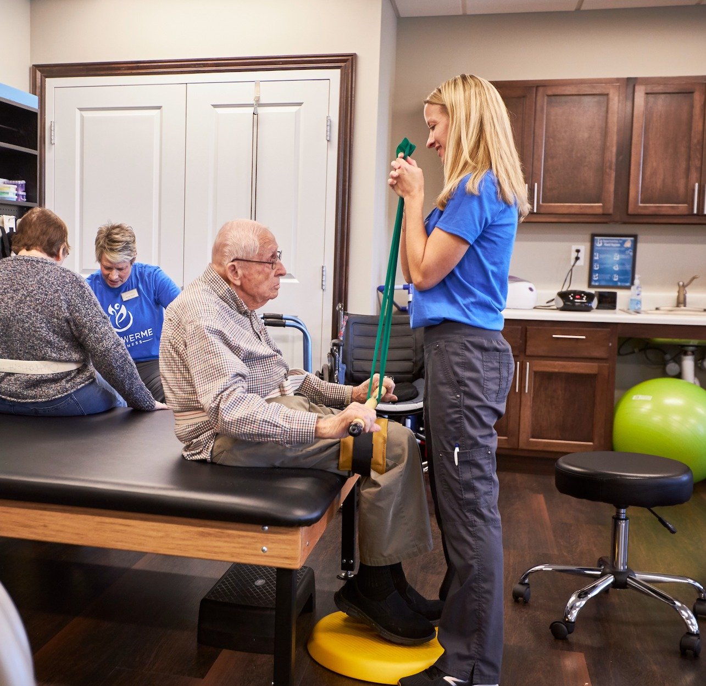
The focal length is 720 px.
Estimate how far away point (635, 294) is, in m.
4.141
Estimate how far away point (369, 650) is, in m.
1.830
